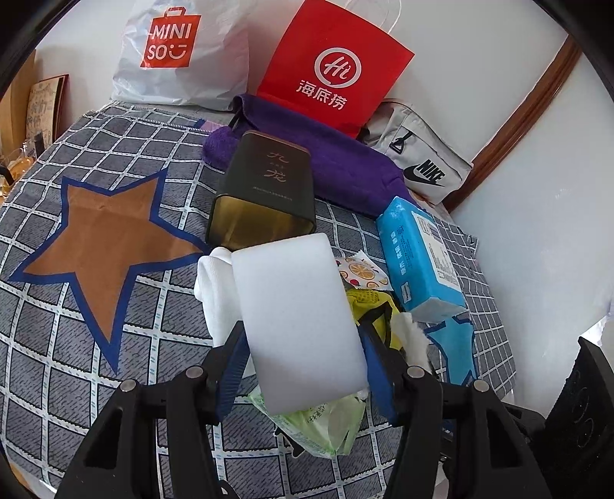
Report the depth value at the spot at (336, 393). A rough figure will do.

4 in.

Could you estimate how far the white foam block is from the camera? A rough figure will do.

4 in.

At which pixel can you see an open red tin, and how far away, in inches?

No open red tin in view, so I can't say.

Need the closer of the spot at (298, 198) and the spot at (221, 174) to the camera.

The spot at (298, 198).

